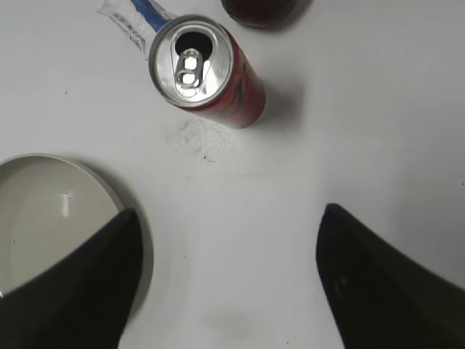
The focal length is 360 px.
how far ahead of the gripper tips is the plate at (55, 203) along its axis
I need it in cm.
24.0 centimeters.
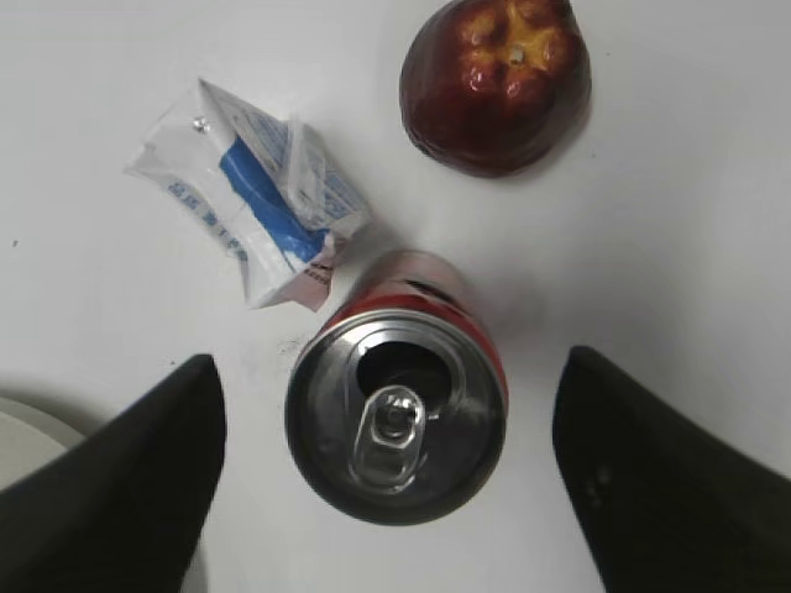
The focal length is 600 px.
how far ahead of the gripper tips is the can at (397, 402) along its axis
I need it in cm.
2.0 centimeters.
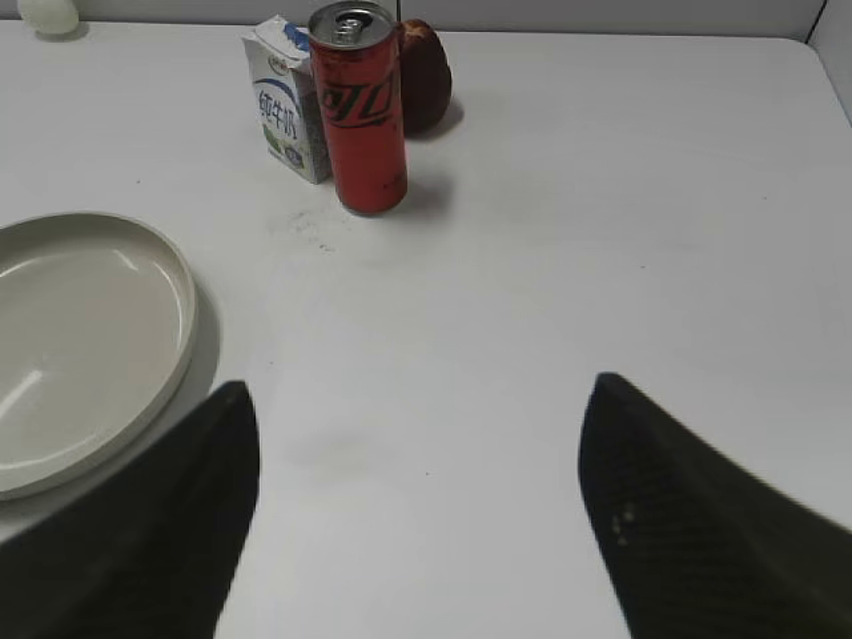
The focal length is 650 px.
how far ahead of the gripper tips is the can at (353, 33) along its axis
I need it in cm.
32.7 centimeters.
